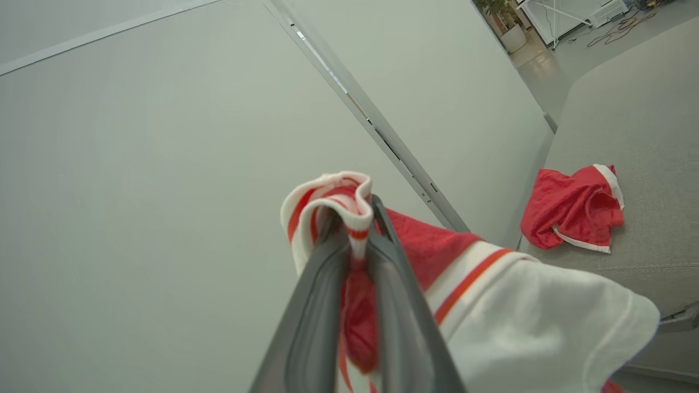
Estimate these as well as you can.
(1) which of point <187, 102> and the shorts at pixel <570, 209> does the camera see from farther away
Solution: Farther: point <187, 102>
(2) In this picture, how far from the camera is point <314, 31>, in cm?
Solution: Depth: 74.4 centimetres.
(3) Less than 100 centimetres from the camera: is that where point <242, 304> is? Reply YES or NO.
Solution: YES
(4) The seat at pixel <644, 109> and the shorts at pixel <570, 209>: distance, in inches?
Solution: ~16.3 inches
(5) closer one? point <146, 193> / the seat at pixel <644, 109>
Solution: Point <146, 193> is nearer.
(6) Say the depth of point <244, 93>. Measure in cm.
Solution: Depth: 59.7 centimetres.
